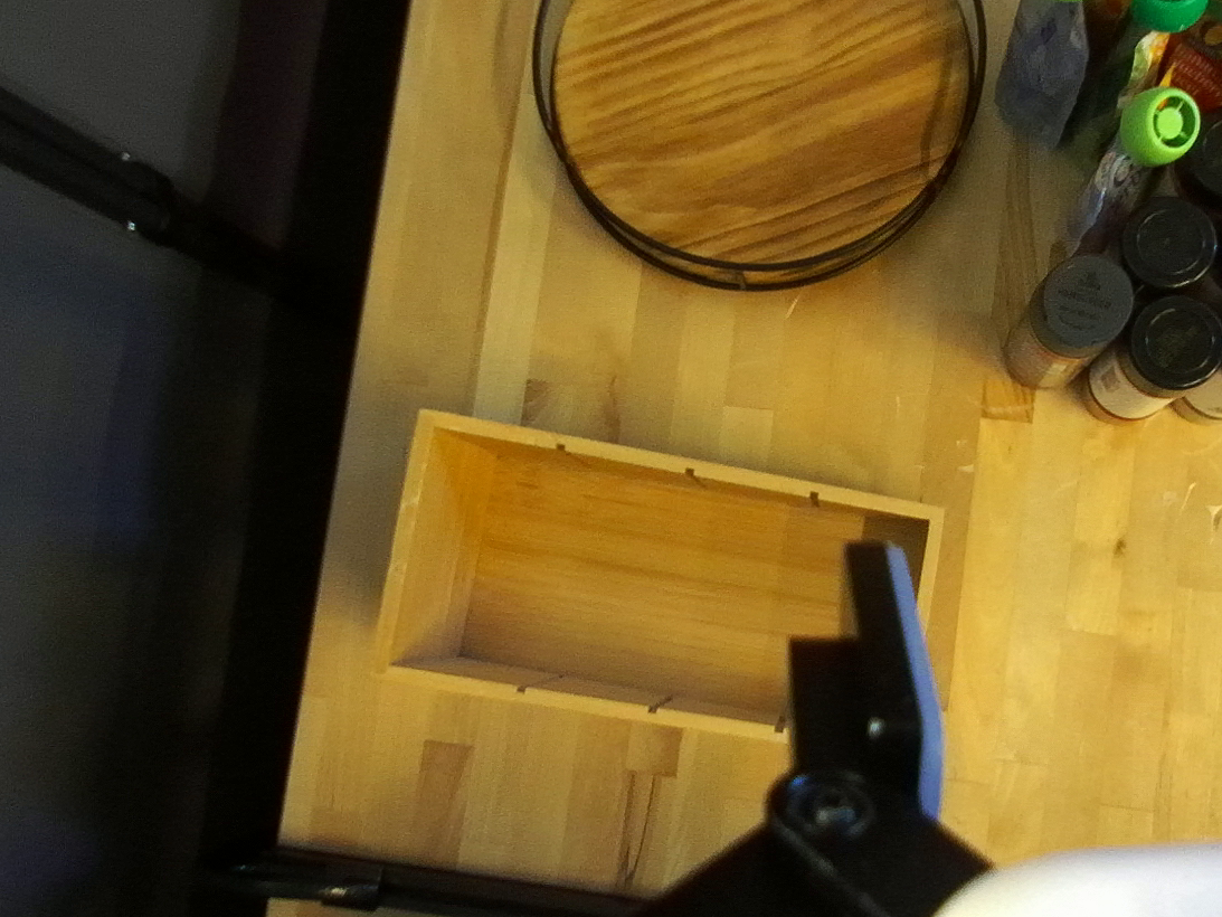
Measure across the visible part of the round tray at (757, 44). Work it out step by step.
Actual span ≈ 24.7 cm
Edge pixels: (533, 83), (982, 83)
Span in pixels = 982 − 533 = 449 px
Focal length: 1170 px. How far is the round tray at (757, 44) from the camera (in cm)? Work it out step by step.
Depth = focal length × actual span ÷ span in pixels = 1170 × 24.7 ÷ 449 = 64.4 cm
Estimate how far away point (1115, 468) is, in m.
0.633
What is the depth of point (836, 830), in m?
0.103
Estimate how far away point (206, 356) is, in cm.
78.5
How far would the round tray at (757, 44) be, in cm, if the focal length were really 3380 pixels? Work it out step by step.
Depth = focal length × actual span ÷ span in pixels = 3380 × 24.7 ÷ 449 = 185.9 cm
